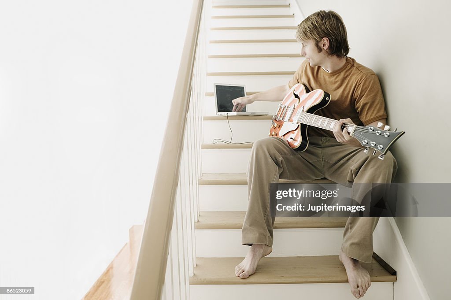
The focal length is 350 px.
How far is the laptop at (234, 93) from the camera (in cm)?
222.9
